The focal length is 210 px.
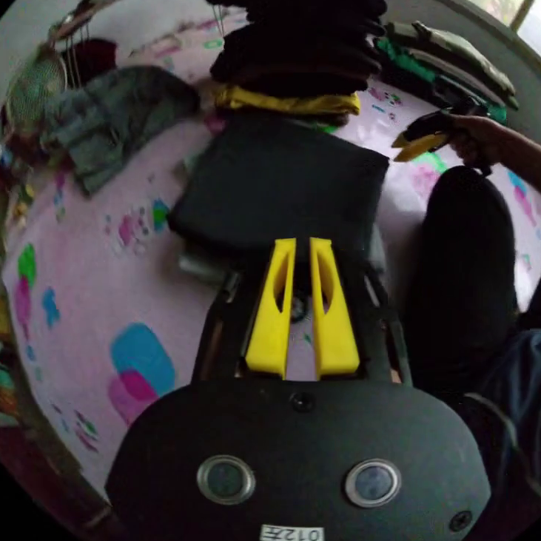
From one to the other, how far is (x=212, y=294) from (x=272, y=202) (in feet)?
0.51

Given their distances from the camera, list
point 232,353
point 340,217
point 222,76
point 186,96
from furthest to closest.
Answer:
point 186,96, point 222,76, point 340,217, point 232,353

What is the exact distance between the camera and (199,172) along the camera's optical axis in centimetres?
23.6

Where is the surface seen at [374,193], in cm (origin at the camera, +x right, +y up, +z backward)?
(12.6, 9.3, -22.2)

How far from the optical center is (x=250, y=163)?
241 mm

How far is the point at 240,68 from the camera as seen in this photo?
24.9 centimetres

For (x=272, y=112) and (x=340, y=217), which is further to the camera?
(x=272, y=112)

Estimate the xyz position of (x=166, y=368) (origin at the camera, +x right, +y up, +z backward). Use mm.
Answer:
(-156, -147, -275)

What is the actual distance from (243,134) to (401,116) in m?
0.43

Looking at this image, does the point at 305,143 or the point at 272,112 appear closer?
the point at 305,143

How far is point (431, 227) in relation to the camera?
25.7cm

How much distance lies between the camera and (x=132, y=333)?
28.3cm

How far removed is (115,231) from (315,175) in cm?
34.5

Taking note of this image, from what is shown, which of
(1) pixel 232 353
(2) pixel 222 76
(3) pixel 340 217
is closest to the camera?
(1) pixel 232 353

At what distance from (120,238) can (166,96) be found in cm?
29.9

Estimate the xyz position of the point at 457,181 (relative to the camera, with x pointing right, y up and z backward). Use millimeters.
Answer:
(288, 130, -217)

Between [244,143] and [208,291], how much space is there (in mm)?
210

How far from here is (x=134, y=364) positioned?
0.28 m

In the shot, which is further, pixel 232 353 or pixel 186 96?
pixel 186 96

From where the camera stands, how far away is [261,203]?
0.22 meters

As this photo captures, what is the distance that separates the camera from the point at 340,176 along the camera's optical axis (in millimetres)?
236

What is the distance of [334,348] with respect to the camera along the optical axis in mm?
68

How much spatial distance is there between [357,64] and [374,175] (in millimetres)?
218
